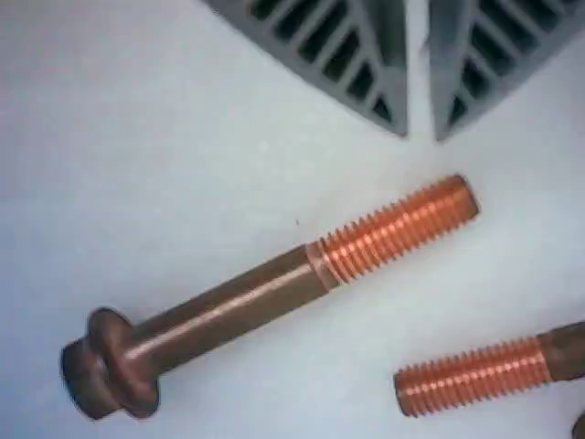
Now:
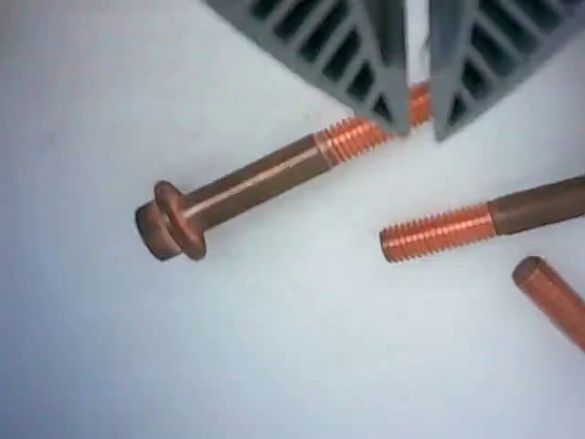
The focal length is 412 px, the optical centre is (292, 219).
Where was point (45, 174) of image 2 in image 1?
out of view
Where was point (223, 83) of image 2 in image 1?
out of view
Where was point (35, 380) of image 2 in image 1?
out of view
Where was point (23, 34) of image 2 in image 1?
out of view
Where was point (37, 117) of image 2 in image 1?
out of view
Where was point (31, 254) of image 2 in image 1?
out of view
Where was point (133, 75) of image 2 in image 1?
out of view
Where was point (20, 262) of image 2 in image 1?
out of view
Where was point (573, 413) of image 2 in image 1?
out of view
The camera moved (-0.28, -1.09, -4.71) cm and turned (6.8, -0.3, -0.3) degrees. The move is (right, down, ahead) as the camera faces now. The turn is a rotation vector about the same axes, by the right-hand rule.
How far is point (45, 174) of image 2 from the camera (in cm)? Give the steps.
Match in image 1: out of view, so can't triangulate
Depth by eye ~ 25.3 cm
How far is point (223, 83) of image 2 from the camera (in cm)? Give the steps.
Match in image 1: out of view, so can't triangulate
Depth by eye ~ 26.3 cm
